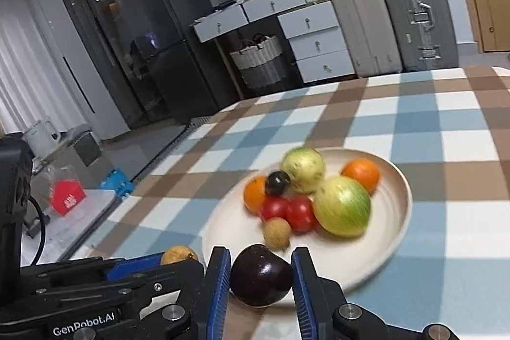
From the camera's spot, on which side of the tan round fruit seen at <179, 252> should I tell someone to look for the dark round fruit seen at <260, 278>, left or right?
Right
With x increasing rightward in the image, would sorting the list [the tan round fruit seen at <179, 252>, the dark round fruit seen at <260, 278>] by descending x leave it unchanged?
No
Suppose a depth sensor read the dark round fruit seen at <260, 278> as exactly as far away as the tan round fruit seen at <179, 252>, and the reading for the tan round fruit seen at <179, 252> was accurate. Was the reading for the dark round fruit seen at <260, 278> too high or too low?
Too high
